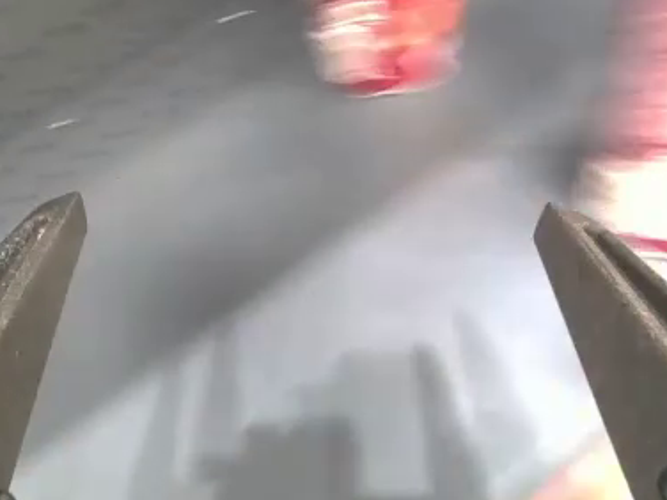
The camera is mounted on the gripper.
Would you say pixel (x=588, y=109) lies more than 200 millimetres from where the camera is? Return JSON.

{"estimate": true}

Would you say pixel (x=401, y=373) lies more than 340 millimetres from where the camera is? Return JSON.

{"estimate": false}

Would you say pixel (x=94, y=23) lies more than 160 millimetres from where the camera is? Return JSON.

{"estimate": true}

Would you say pixel (x=261, y=355) lies more than 200 millimetres from where the camera is? Return JSON.

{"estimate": true}

Would you say pixel (x=488, y=55) lies more than 900 millimetres from where the camera is? Return JSON.

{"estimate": false}

Would you say pixel (x=213, y=456) lies more than 100 millimetres from where the camera is? Return JSON.

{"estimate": true}

How far back from the lens is pixel (x=233, y=179) in mm? Roughly is fine. Return JSON.

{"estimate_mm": 339}

